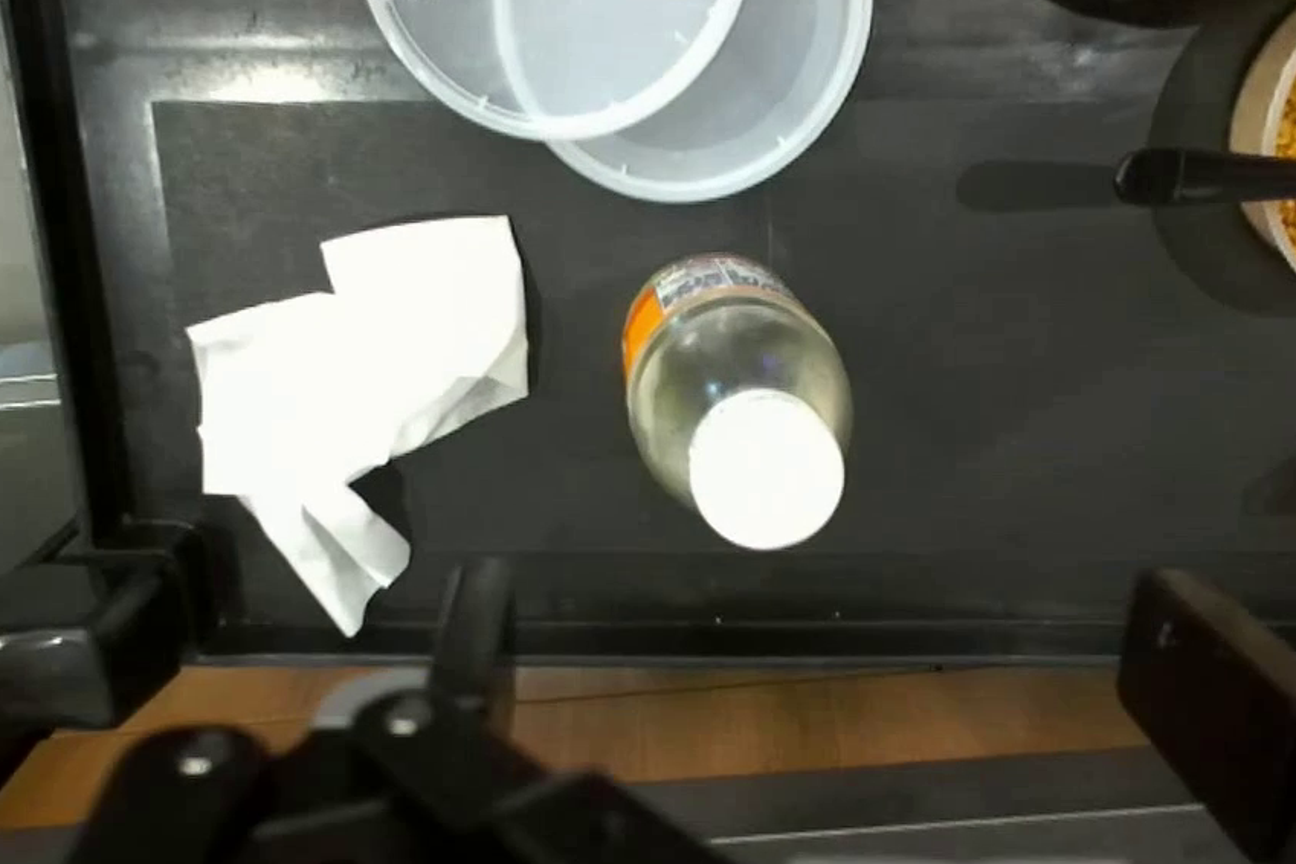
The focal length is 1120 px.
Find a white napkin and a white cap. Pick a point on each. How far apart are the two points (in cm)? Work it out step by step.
White napkin: at (351, 371), depth ≈ 38.2 cm
White cap: at (767, 460), depth ≈ 25.1 cm
Gap in the image plane ≈ 12.8 cm
Depth gap = 38.2 - 25.1 = 13.1 cm
Total distance = √(gap in the image plane² + depth gap²) = √(12.8² + 13.1²) = 18.3 cm
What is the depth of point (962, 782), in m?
0.43
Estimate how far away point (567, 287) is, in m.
0.39
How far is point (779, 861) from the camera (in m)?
0.42
